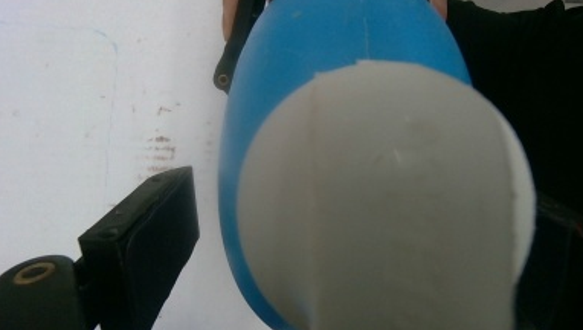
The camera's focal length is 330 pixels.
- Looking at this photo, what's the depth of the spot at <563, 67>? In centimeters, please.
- 36.9 centimeters
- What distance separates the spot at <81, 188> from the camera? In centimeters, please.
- 38.5 centimeters
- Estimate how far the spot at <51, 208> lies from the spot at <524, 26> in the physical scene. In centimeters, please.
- 65.1 centimeters
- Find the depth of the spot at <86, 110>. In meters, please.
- 0.383 meters
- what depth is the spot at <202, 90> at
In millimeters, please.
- 379 millimeters
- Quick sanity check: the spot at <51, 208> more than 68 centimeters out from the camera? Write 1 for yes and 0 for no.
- 0
